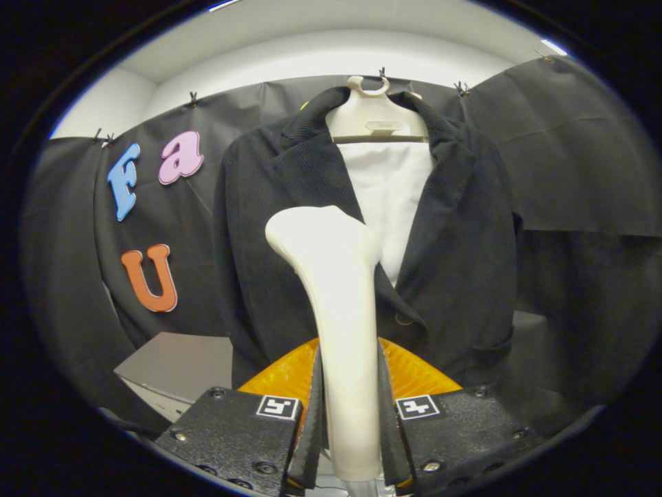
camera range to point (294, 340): 21 centimetres.
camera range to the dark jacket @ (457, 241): 22 centimetres.
